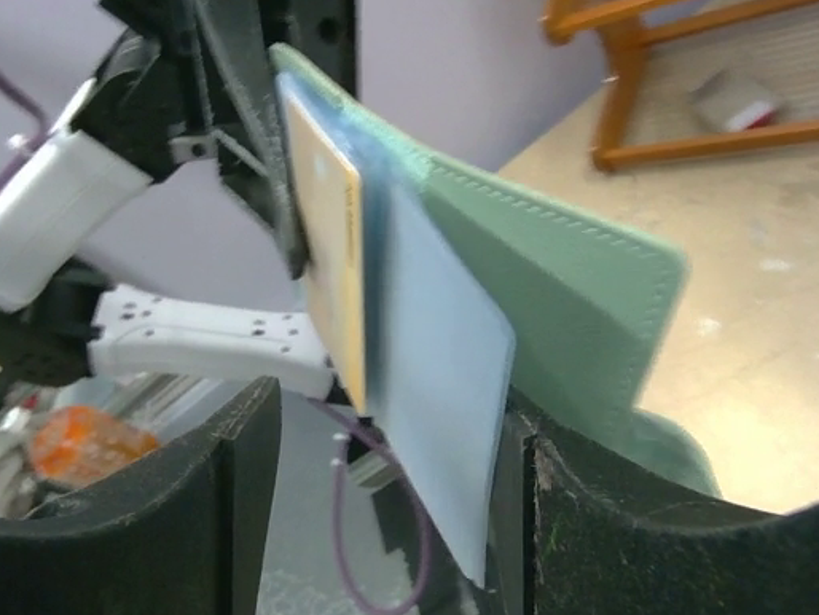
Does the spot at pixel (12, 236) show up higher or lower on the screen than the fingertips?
higher
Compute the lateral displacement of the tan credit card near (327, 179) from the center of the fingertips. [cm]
left 1.3 cm
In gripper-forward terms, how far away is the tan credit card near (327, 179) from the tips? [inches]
approx. 2.1 in
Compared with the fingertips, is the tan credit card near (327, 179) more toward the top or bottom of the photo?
top
